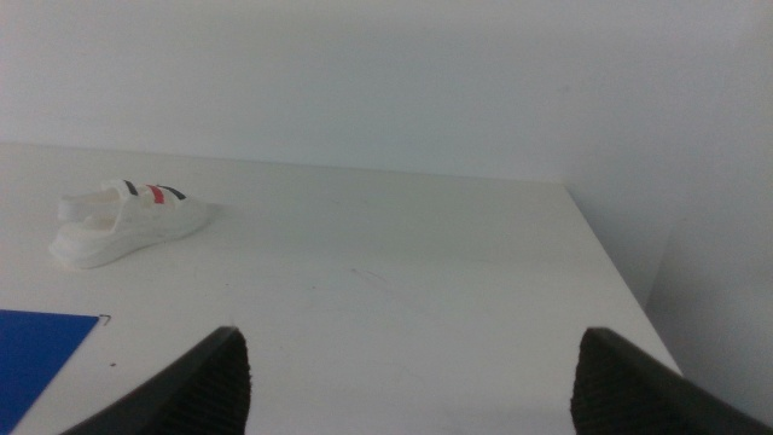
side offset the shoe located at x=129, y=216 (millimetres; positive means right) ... -225
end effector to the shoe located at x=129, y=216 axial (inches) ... 13.1
